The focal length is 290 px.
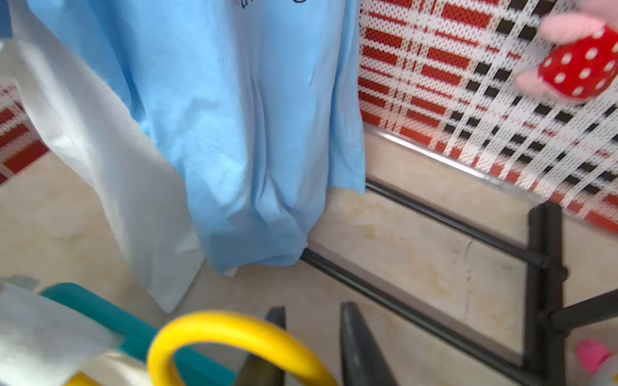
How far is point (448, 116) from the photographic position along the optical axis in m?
0.547

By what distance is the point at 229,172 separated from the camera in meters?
0.285

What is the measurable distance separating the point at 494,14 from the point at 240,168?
0.407 m

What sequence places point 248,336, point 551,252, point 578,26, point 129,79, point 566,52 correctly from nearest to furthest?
point 248,336
point 129,79
point 578,26
point 566,52
point 551,252

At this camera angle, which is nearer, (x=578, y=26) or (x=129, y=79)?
(x=129, y=79)

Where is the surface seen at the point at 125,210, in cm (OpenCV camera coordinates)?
(-21.5, 1.7, 34.0)

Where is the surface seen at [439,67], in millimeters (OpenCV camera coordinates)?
(227, -206, 486)

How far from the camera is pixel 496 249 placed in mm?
463

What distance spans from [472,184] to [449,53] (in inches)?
9.01

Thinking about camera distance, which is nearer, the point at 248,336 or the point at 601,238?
the point at 248,336

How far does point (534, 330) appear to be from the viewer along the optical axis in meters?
0.396

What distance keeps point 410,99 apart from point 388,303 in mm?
365

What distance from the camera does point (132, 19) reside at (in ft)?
0.620

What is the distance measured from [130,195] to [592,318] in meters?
0.543

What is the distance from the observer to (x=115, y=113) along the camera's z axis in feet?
0.928

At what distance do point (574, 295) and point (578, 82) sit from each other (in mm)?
309

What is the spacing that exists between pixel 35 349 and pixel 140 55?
187 mm

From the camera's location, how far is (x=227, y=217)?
32.7cm

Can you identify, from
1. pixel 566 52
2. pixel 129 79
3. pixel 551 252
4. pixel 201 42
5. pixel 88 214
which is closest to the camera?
pixel 201 42

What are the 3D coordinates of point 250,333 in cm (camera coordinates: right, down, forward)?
(-1.3, 2.8, 6.5)

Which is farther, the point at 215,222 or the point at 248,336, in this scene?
the point at 215,222

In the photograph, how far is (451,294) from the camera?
1.433 feet

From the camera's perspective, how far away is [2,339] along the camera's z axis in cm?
11.2
